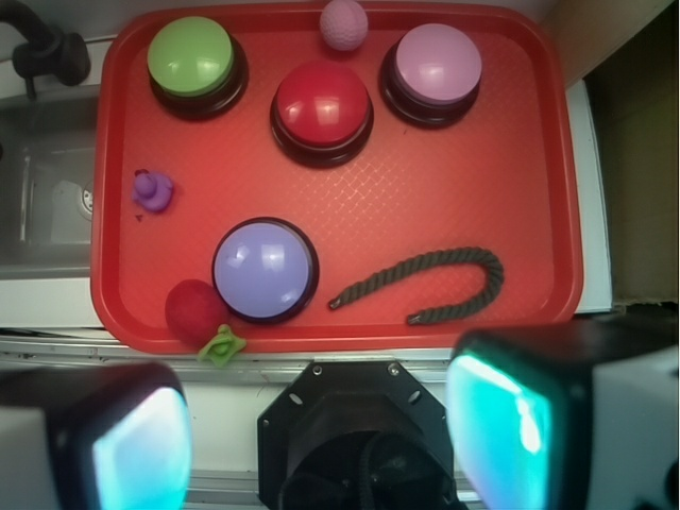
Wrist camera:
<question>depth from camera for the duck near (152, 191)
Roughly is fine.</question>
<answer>The duck near (152, 191) lies at roughly 27 centimetres from the camera.</answer>
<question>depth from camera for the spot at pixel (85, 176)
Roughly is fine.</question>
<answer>The spot at pixel (85, 176) lies at roughly 30 centimetres from the camera.</answer>
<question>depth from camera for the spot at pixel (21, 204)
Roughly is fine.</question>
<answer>The spot at pixel (21, 204) lies at roughly 30 centimetres from the camera.</answer>
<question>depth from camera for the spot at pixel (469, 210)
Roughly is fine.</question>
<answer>The spot at pixel (469, 210) lies at roughly 30 centimetres from the camera.</answer>
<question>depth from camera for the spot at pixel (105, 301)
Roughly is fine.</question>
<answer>The spot at pixel (105, 301) lies at roughly 27 centimetres from the camera.</answer>
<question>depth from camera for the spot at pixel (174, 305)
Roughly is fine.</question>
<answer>The spot at pixel (174, 305) lies at roughly 25 centimetres from the camera.</answer>
